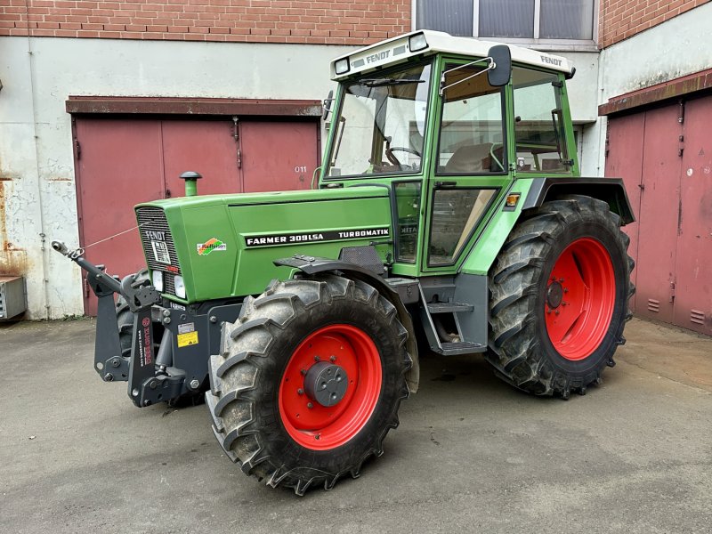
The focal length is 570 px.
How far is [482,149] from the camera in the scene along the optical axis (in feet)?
13.0

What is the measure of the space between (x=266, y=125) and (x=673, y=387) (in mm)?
5429

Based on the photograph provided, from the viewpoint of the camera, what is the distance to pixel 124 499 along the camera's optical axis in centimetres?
287

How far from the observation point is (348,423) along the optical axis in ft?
10.1

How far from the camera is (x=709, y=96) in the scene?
5.77 meters

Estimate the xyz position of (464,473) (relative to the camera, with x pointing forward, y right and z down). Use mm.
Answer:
(3061, 578, 1107)

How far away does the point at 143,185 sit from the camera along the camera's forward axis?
7242 millimetres

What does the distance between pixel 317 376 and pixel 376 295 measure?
525mm

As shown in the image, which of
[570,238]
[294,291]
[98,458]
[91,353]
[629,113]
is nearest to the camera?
[294,291]

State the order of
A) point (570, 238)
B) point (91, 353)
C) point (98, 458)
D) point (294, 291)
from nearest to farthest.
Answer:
point (294, 291) → point (98, 458) → point (570, 238) → point (91, 353)

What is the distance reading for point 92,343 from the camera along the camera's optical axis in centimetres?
606

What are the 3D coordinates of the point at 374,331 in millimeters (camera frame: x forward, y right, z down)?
(3010, 96, 339)

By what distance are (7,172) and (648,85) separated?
303 inches

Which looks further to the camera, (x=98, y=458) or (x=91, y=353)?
(x=91, y=353)

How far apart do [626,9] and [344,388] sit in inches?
264

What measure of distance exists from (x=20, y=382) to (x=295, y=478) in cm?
332

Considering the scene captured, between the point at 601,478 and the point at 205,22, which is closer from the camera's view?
the point at 601,478

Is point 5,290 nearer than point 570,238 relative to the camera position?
No

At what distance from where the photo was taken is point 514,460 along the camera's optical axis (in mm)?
3201

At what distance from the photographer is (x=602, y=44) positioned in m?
7.72

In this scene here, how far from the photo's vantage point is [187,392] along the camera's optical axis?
10.8ft

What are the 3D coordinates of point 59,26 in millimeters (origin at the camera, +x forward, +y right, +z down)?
(6832, -3544, -2875)

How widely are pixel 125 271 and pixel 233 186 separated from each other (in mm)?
1746
